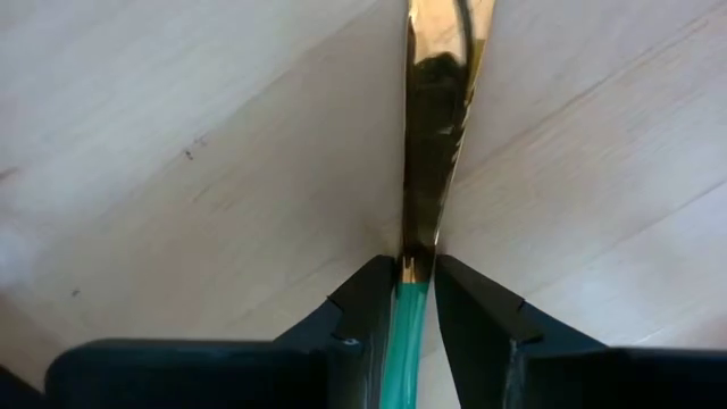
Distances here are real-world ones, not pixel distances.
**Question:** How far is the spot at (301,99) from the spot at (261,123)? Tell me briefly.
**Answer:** I'd say 11 mm.

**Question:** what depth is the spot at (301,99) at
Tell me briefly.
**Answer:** 87 mm.

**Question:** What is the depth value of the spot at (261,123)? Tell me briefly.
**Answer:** The spot at (261,123) sits about 88 mm away.

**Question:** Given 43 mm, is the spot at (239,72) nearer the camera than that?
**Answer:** No.

